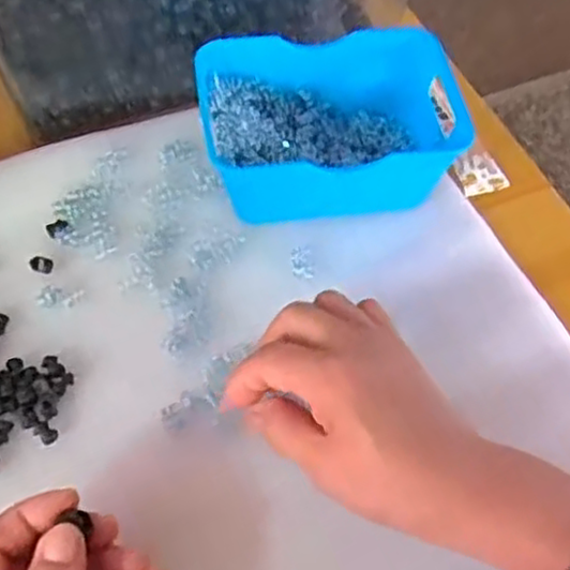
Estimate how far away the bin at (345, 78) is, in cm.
45.6
